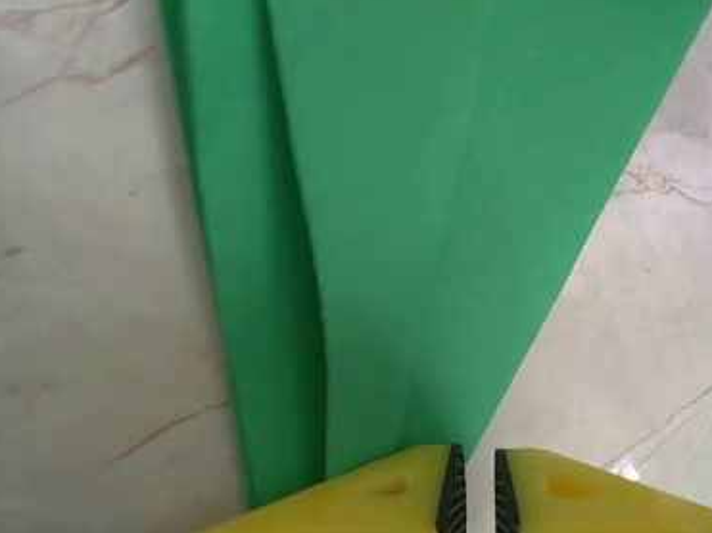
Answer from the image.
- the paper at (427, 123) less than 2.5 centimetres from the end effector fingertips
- nope
